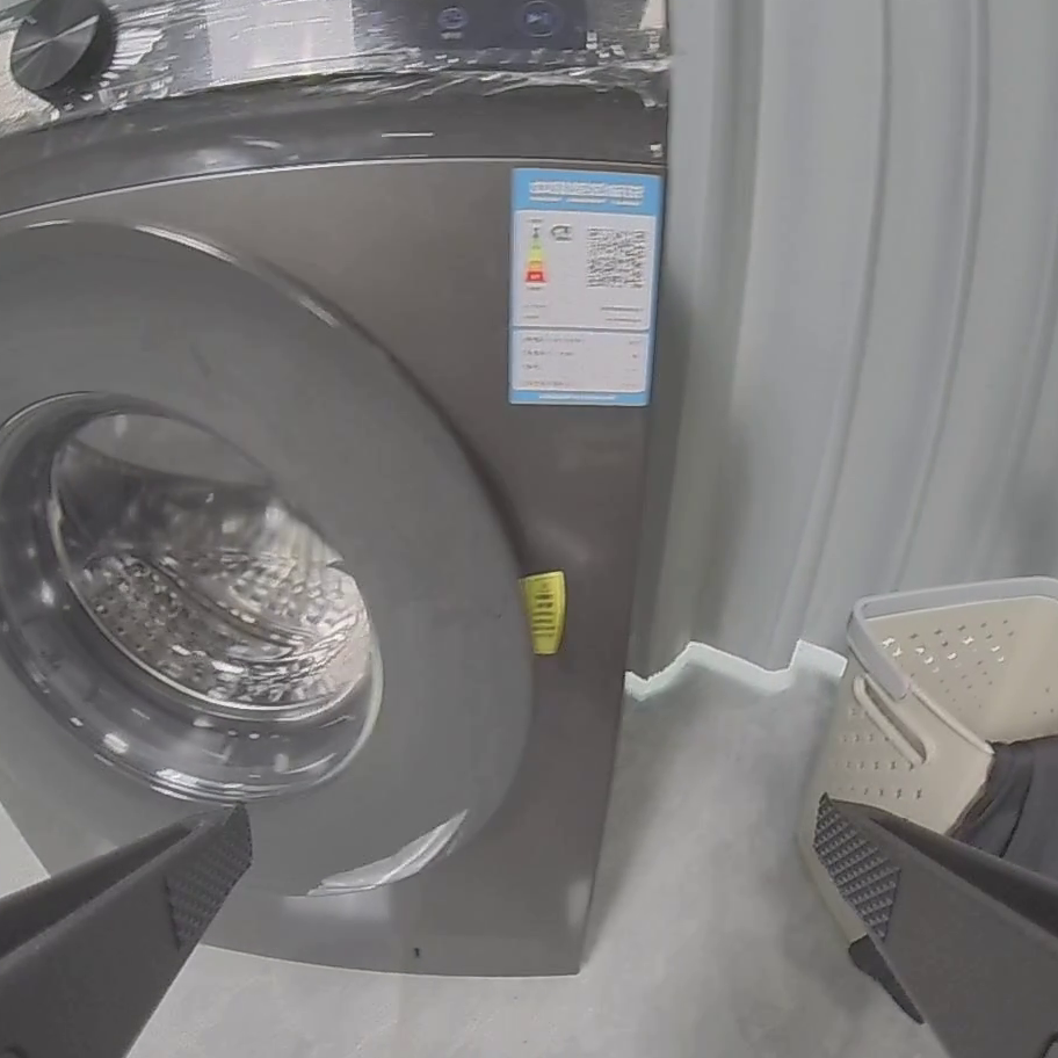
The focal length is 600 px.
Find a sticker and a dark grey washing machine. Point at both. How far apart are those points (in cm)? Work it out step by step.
Sticker: pixel (586, 230), depth: about 25.4 cm
Dark grey washing machine: pixel (238, 280), depth: about 22.4 cm
Offset across the image: about 14.7 cm
Depth offset = 25.4 - 22.4 = 3.0 cm
Total distance = sqrt(offset across the image^2 + depth offset^2) = sqrt(14.7^2 + 3.0^2) = 15.0 cm
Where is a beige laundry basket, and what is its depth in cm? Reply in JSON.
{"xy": [950, 669], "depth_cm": 64.0}
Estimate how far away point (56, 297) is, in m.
0.231
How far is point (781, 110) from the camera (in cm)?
70.9
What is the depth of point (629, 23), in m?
0.210
